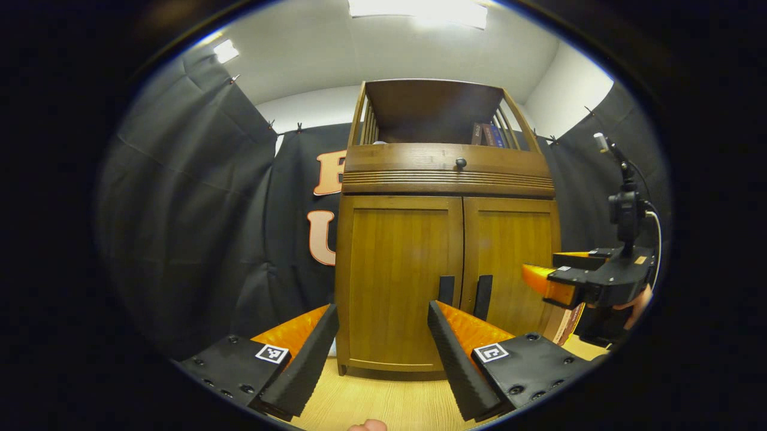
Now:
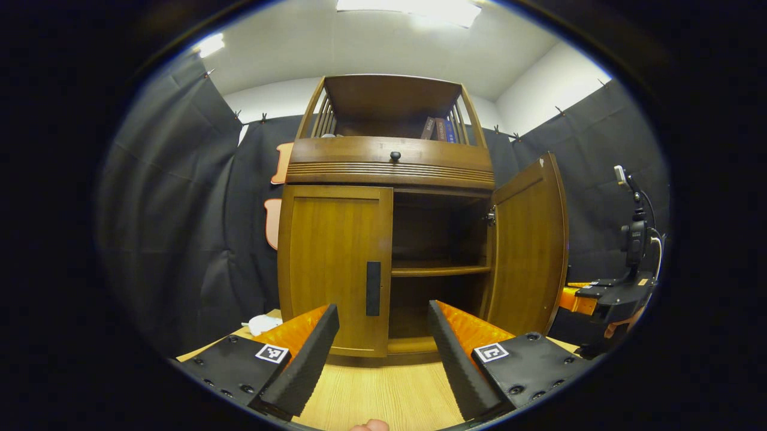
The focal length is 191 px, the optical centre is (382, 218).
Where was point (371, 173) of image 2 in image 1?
[436, 182]
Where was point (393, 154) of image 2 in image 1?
[458, 161]
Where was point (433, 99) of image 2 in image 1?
[477, 103]
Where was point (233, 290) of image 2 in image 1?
[272, 302]
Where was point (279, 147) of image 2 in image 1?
[320, 157]
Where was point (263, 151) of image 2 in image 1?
[302, 161]
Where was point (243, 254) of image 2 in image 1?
[284, 266]
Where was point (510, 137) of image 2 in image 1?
[548, 140]
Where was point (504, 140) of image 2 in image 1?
[544, 144]
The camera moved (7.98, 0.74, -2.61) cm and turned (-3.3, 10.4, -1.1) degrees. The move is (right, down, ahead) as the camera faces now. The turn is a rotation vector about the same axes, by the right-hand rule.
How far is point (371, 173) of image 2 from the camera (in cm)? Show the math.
Same point in image 1: (436, 182)
Lens distortion: too large to triangulate
Estimated depth ~ 47.1 cm
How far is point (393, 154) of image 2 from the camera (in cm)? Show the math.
Same point in image 1: (458, 161)
Lens distortion: too large to triangulate
Estimated depth ~ 45.7 cm
